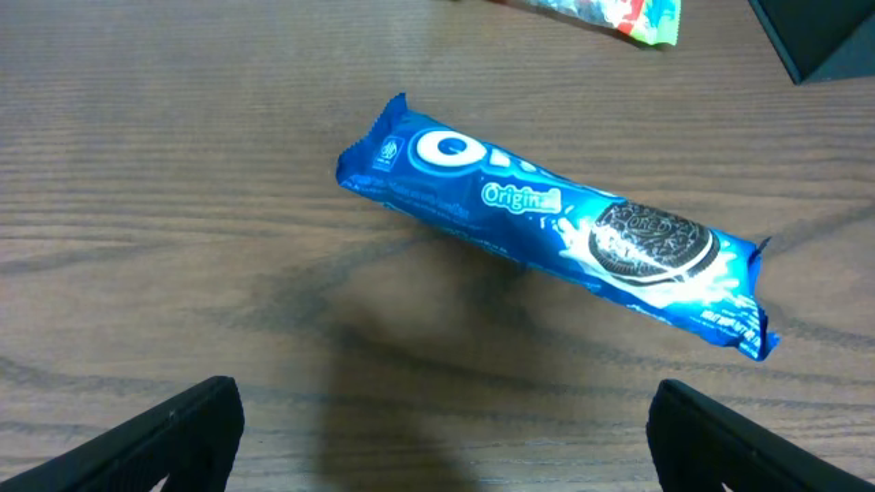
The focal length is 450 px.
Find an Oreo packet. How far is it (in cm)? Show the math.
Pixel: (670, 267)
Edges: (364, 138), (758, 305)
Size in the image = √((758 - 364)² + (305 - 138)²) = 428 px
Real size ≈ 17.1 cm
Depth = focal length × real size / size in the image = 450 × 17.1 / 428 = 18.0 cm
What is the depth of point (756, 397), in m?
0.187
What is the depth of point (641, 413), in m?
0.185
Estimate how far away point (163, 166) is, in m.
0.233
